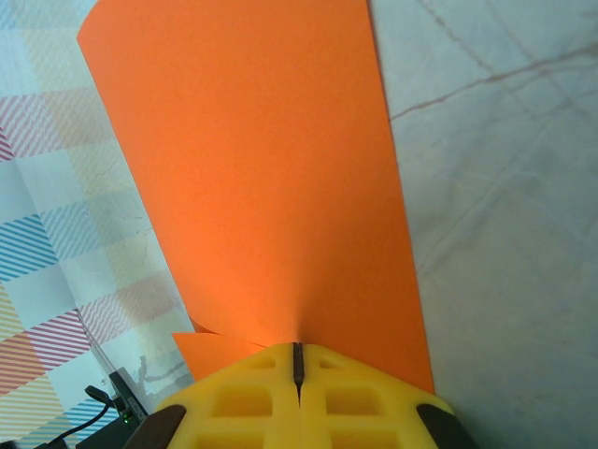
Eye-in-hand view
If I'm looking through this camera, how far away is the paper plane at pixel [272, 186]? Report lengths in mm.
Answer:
79
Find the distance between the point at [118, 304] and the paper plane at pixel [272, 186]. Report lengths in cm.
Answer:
25.2
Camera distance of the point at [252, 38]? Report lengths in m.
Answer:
0.066
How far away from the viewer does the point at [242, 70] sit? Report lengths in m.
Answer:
0.072
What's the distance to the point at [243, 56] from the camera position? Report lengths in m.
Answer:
0.070
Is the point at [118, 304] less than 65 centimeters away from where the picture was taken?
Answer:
Yes
